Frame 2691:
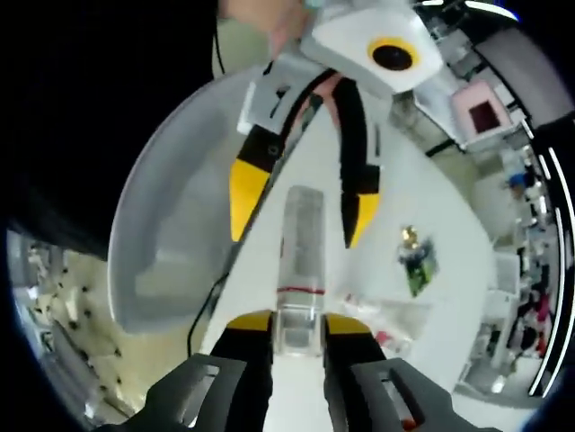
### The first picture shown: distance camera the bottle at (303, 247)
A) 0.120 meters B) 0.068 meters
A

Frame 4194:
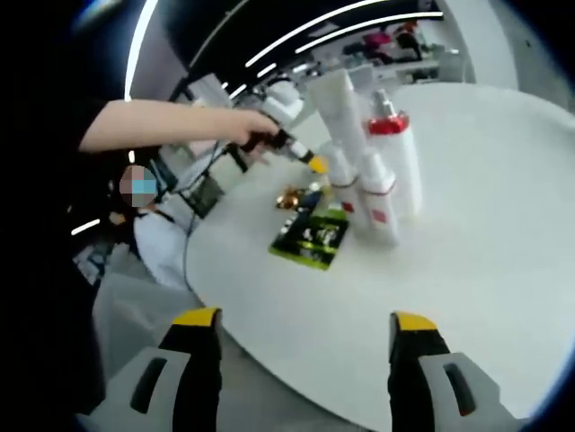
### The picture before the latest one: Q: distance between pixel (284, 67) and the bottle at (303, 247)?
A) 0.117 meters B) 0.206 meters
A

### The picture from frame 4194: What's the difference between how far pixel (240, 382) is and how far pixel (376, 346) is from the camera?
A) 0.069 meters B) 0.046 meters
B

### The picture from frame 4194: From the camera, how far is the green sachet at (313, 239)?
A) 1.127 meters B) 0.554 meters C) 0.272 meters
C

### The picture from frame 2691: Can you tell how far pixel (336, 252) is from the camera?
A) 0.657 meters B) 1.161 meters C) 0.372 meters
C

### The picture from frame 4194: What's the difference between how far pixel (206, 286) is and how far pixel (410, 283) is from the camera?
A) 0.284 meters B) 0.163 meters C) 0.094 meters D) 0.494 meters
B

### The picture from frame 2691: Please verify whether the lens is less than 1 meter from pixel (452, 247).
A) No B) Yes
B

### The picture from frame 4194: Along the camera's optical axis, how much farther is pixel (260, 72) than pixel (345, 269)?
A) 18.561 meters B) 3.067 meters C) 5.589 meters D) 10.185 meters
B

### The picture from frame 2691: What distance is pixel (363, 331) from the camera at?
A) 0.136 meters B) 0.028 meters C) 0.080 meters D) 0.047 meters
C

